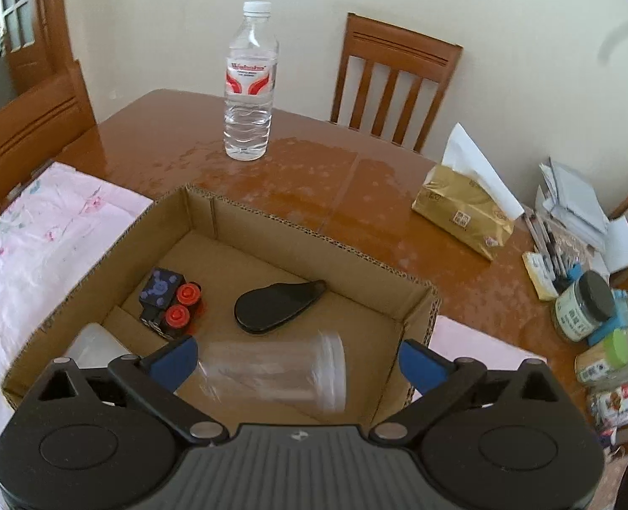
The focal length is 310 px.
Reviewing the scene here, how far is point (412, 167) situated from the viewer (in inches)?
18.47

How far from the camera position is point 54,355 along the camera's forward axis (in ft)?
0.572

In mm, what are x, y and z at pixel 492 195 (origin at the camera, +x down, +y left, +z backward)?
(-71, -210, -320)

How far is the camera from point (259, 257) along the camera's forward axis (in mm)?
302

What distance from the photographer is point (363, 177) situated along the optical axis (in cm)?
43.1

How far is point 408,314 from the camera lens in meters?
0.270

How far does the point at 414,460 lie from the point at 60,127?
2.225 ft

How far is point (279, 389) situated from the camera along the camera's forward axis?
22.7 cm

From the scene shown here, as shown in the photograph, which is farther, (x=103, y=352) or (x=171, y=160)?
(x=171, y=160)

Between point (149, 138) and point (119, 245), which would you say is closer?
point (119, 245)

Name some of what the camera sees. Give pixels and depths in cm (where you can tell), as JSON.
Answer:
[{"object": "clear cup", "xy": [277, 376]}, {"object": "table", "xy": [335, 181], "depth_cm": 41.7}, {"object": "cardboard box", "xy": [310, 240], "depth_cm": 25.7}, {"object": "water bottle", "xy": [249, 84]}, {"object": "white tub", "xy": [94, 345], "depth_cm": 17.8}]

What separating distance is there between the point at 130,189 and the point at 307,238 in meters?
0.272

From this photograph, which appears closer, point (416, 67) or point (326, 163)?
point (326, 163)

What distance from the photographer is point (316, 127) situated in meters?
0.501

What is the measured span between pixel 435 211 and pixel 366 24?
2.664ft

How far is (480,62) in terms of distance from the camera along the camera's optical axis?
79.3 centimetres

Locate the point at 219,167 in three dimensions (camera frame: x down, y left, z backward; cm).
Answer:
(-12.1, 12.9, -40.5)

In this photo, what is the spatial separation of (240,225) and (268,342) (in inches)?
4.26
